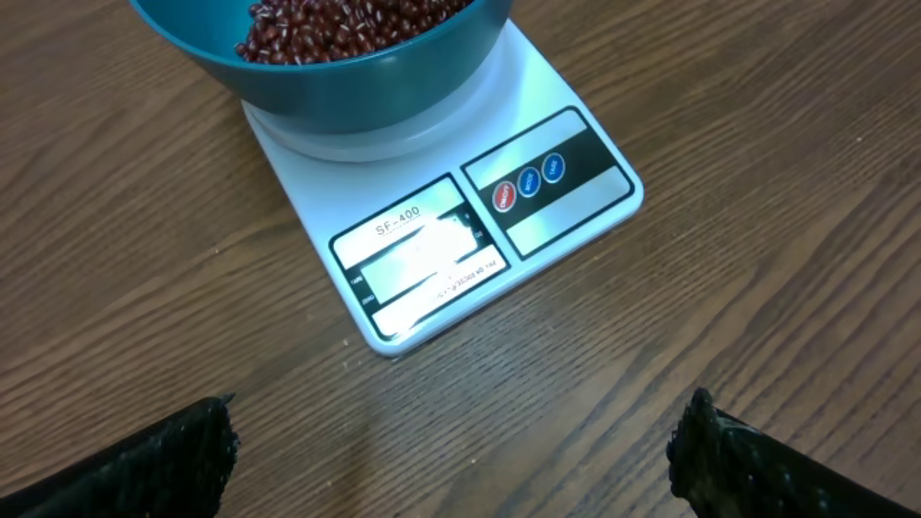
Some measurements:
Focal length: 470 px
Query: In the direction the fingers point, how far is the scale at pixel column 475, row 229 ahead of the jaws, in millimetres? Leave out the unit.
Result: 135
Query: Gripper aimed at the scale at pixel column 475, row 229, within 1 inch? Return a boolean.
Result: true
